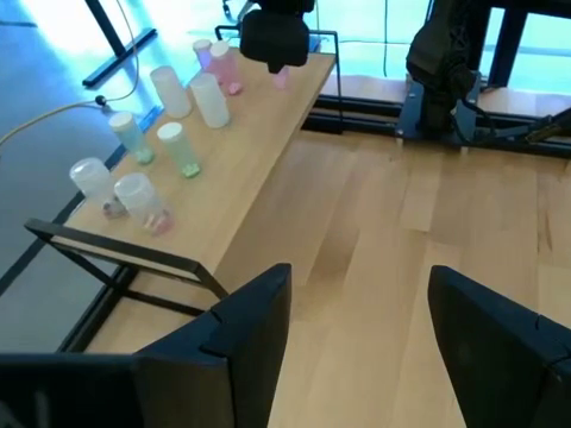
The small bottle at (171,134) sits 35.3 centimetres from the gripper's fingertips.
